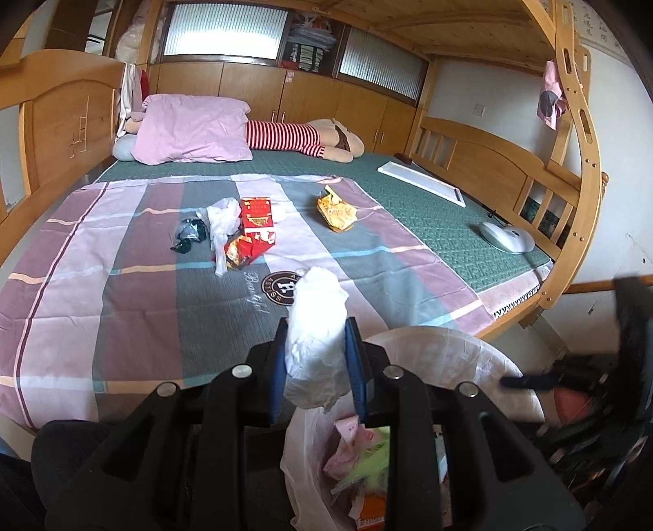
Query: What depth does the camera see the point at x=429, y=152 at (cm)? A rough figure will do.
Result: 163 centimeters
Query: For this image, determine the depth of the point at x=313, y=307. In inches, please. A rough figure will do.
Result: 4 inches
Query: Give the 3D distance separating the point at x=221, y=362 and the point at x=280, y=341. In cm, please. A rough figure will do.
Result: 20 centimeters
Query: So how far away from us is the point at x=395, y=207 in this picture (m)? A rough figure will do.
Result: 0.80 meters
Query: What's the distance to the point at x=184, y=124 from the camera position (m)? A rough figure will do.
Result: 0.79 meters
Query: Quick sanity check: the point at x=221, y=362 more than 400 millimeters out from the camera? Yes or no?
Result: No
